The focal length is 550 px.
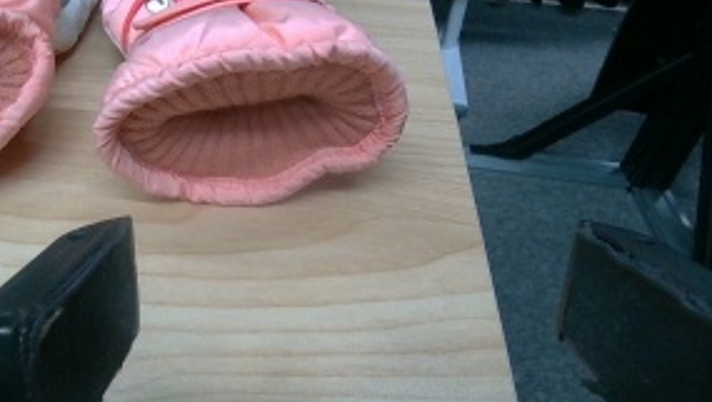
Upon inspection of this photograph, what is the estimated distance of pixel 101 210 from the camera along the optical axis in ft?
0.573

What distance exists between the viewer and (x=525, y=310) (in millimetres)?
1001

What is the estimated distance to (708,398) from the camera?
2.69 inches

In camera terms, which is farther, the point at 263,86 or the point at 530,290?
the point at 530,290

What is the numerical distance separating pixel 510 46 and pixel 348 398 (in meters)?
1.819

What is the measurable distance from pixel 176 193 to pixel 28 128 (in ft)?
0.260

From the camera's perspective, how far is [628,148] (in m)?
1.312

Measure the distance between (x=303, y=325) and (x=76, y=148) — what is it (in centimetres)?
11.8

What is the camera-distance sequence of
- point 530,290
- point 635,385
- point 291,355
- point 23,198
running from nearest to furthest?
1. point 635,385
2. point 291,355
3. point 23,198
4. point 530,290

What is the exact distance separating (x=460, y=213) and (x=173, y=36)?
112 mm

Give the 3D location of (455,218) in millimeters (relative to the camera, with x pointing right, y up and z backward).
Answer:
(34, -6, -194)

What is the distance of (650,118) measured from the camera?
4.061ft

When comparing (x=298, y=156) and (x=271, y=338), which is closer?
(x=271, y=338)

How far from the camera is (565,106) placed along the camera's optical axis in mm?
1530

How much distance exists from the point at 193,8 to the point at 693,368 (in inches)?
6.66

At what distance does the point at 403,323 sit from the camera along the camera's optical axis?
0.511ft

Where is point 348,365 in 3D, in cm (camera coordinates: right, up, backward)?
(-0.2, -4.4, -14.3)

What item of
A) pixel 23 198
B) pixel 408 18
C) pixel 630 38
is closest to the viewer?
pixel 23 198

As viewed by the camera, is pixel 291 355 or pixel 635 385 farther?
pixel 291 355

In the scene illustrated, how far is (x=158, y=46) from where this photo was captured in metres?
0.159

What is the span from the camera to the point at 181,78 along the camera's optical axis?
0.487 ft

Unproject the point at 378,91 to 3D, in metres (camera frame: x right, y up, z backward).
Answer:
(0.007, 0.034, -0.174)

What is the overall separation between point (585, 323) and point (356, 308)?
7.8 centimetres
